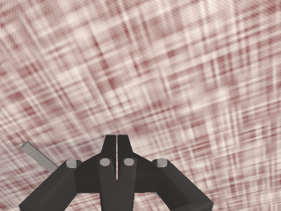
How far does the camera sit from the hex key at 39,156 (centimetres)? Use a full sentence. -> The hex key at 39,156 has a depth from the camera of 11.6 cm.
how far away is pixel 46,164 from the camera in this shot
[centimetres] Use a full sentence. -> In camera coordinates, pixel 46,164 has a depth of 11.9 cm.
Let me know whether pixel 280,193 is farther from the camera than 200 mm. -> no
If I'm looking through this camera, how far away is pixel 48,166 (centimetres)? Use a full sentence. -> The depth of pixel 48,166 is 11.9 cm.
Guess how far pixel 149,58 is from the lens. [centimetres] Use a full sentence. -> Pixel 149,58 lies at roughly 9.9 cm from the camera.
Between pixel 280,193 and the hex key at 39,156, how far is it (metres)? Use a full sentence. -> Measured in 3D, the distance from the hex key at 39,156 to pixel 280,193 is 0.165 m.
